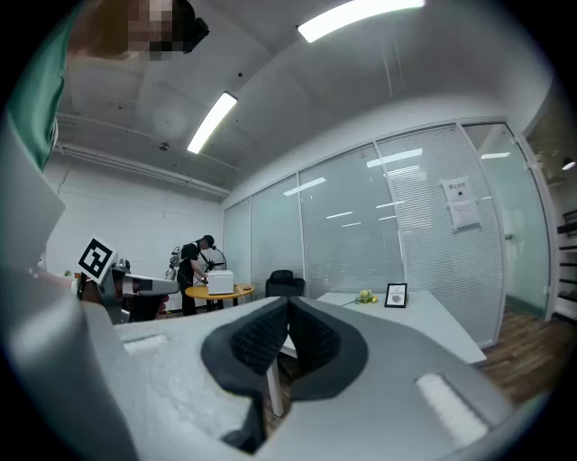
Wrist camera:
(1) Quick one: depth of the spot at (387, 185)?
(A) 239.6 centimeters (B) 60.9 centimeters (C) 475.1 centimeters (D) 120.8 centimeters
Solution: D
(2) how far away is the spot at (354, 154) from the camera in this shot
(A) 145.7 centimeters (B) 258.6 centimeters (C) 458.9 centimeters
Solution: A
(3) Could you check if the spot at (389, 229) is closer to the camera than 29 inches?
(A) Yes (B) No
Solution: B
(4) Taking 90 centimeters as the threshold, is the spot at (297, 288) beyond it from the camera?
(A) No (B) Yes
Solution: B
